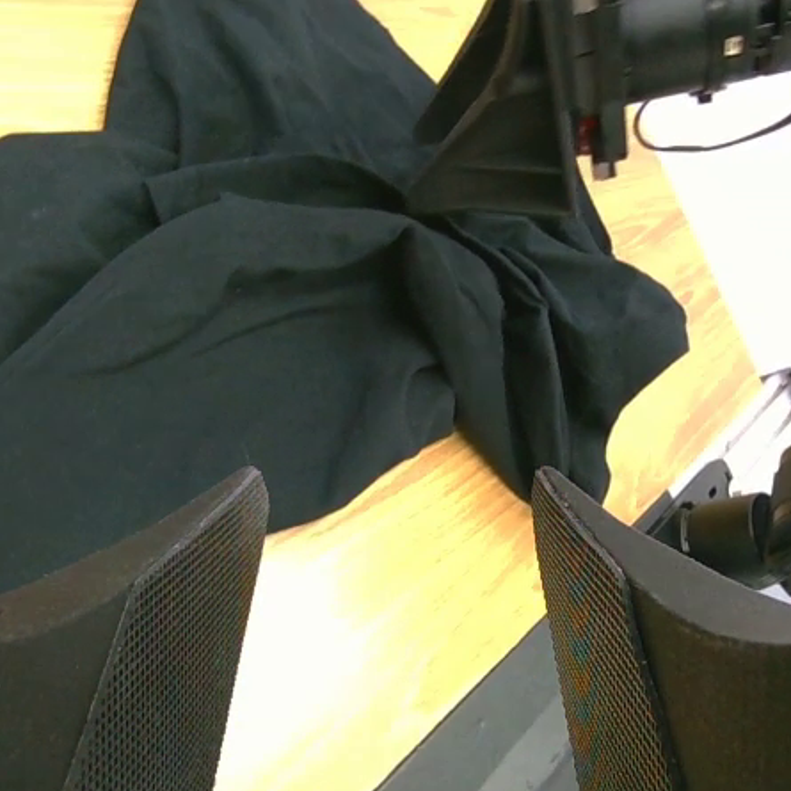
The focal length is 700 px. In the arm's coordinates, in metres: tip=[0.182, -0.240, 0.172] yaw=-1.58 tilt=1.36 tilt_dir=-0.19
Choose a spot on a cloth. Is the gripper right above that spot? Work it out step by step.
Cloth: at (173, 297)
Where the gripper would land: (134, 576)
Offset right in the picture ≈ -0.017 m, ignoring height (the point only appears right of the landing spot because of the viewpoint)
Offset up in the picture ≈ 0.096 m
Picture right, in the arm's axes = (cos(yaw), sin(yaw)) = (cos(-1.58), sin(-1.58)) = (-0.009, -1.000)
Picture up, in the arm's axes = (-sin(yaw), cos(yaw)) = (1.000, -0.009)
Move = offset right × picture right + offset up × picture up = -0.017 × (-0.009, -1.000) + 0.096 × (1.000, -0.009) = (0.096, 0.016) m
Target = tip + move = (0.182, -0.240) + (0.096, 0.016) = (0.278, -0.224) m
Length of the move = √(0.096² + 0.016²) = 0.097 m
Lined up (within 0.02 m)? 0.097 ≥ 0.02, so no
